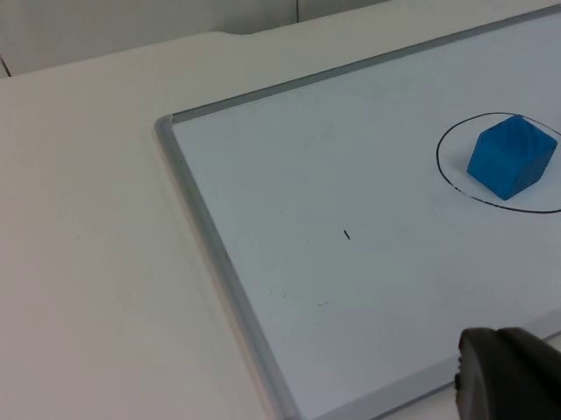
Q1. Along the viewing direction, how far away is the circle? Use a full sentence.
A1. The circle sits 0.543 meters from the camera.

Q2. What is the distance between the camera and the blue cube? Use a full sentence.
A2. In camera coordinates, the blue cube has a depth of 0.476 meters.

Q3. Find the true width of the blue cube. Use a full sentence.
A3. To grasp the blue cube, the gripper must open about 0.071 meters.

